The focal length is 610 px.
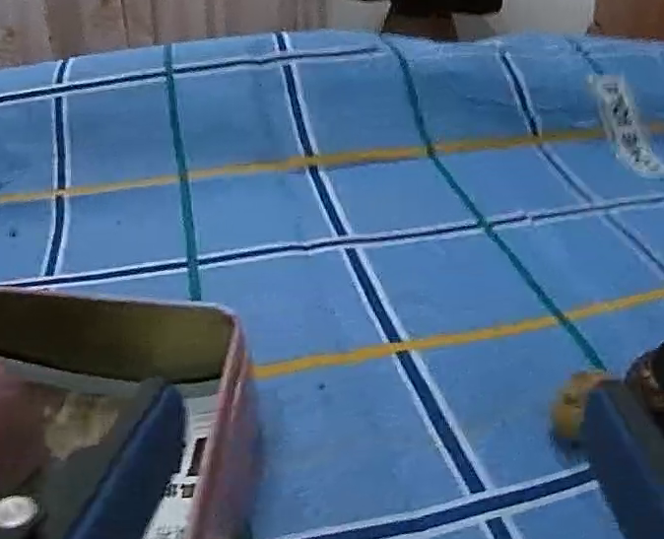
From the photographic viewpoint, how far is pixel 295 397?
229mm

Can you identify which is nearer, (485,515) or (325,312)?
(485,515)

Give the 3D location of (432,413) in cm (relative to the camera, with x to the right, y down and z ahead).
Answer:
(3.7, 5.4, 22.0)

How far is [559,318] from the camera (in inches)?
10.22

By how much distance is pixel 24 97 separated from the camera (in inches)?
14.01

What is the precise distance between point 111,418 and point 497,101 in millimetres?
312

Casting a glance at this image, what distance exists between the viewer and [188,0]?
1605mm

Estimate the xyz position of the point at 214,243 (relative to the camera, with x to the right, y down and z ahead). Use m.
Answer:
(-0.061, -0.013, 0.309)

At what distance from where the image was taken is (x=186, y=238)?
313mm

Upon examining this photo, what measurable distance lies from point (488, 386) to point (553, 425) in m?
0.031

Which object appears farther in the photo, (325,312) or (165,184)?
(165,184)

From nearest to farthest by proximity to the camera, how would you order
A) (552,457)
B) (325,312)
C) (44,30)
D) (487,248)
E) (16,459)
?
(16,459) → (552,457) → (325,312) → (487,248) → (44,30)

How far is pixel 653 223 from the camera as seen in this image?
0.320 meters

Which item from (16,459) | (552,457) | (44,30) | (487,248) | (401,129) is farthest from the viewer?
(44,30)

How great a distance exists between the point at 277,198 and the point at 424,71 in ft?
0.454

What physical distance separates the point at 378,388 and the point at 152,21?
1493 mm

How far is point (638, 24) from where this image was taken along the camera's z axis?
137.0 centimetres

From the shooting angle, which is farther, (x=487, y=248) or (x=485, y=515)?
(x=487, y=248)

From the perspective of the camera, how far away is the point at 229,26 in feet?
6.366

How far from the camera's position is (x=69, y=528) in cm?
7.3

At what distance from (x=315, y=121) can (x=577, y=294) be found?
0.195 metres

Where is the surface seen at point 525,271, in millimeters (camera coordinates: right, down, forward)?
(95, 2, 287)

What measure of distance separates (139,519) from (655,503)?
3.18 inches
